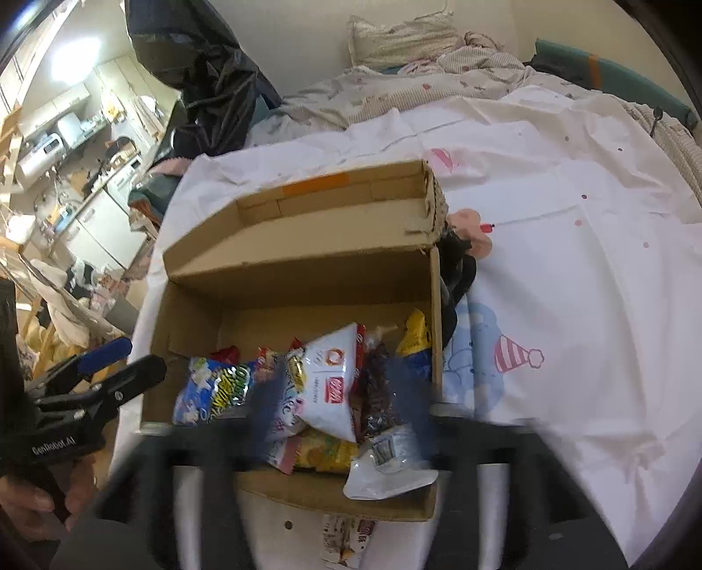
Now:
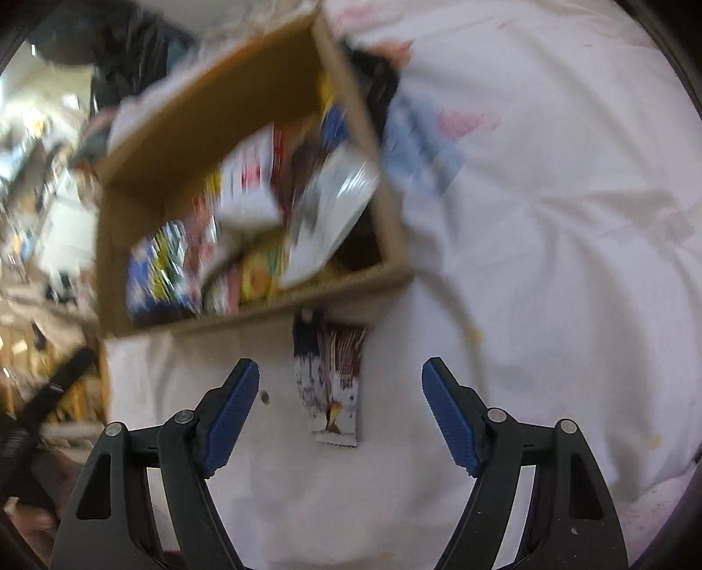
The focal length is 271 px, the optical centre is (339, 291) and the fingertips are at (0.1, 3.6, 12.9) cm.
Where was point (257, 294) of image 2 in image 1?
[309, 465]
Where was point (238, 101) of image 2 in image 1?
[330, 282]
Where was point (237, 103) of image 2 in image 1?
[328, 283]
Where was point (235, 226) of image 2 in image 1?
[312, 425]
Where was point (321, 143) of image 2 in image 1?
[401, 374]
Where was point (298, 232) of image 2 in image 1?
[365, 451]
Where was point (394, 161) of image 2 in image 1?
[448, 374]
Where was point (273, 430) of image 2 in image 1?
[290, 550]
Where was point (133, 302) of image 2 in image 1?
[183, 415]
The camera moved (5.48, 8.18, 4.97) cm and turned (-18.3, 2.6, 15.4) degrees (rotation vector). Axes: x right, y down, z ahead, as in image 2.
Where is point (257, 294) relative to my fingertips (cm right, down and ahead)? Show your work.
Match in image 1: (309, 465)
Lens distortion: too large to triangulate
Estimated depth ≈ 18.4 cm
Right of the camera ≈ -5.8 cm
Down from the camera ≈ 0.2 cm
Offset = (right, down, depth) - fingertips = (-5.8, 0.2, 18.4) - (0.1, 3.6, 12.9) = (-5.9, -3.4, 5.5) cm
Would the fingertips close on that exact spot? no
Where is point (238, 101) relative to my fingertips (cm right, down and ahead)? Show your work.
Match in image 1: (330, 282)
Lens distortion: too large to triangulate
Estimated depth ≈ 17.5 cm
Right of the camera ≈ -8.6 cm
Down from the camera ≈ -16.2 cm
Offset = (right, down, depth) - fingertips = (-8.6, -16.2, 17.5) - (0.1, 3.6, 12.9) = (-8.7, -19.8, 4.6) cm
Would the fingertips close on that exact spot? no
